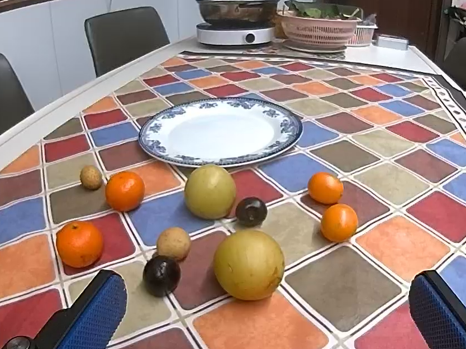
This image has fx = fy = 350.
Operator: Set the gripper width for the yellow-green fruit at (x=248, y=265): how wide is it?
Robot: roughly 4.8 cm
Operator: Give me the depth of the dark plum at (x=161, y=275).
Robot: roughly 22.4 cm
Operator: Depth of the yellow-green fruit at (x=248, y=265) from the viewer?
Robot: roughly 21.3 cm
